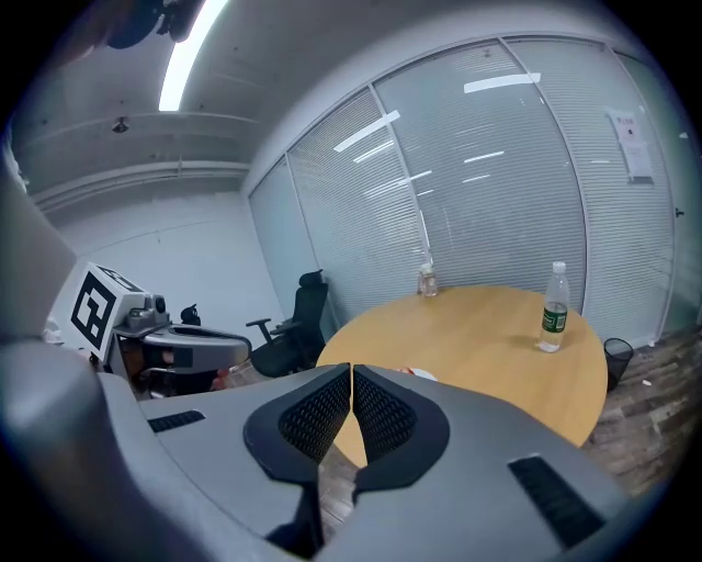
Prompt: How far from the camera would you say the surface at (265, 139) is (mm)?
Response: The photo places the surface at (265, 139) at a depth of 1625 mm.

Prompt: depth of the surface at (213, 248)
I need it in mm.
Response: The depth of the surface at (213, 248) is 1847 mm.

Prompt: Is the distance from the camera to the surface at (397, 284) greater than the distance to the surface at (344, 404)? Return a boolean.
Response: true

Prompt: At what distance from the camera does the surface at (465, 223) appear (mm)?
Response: The distance between the camera and the surface at (465, 223) comes out to 858 mm.

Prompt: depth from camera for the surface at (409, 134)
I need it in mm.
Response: Looking through the camera, the surface at (409, 134) is about 862 mm away.

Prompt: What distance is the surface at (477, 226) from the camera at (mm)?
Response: The distance between the camera and the surface at (477, 226) comes out to 822 mm.

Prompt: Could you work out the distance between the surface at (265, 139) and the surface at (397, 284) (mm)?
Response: The surface at (397, 284) lies at a distance from the surface at (265, 139) of about 2410 mm.

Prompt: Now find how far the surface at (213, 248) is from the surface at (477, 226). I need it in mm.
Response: The straight-line distance between the surface at (477, 226) and the surface at (213, 248) is 2821 mm.

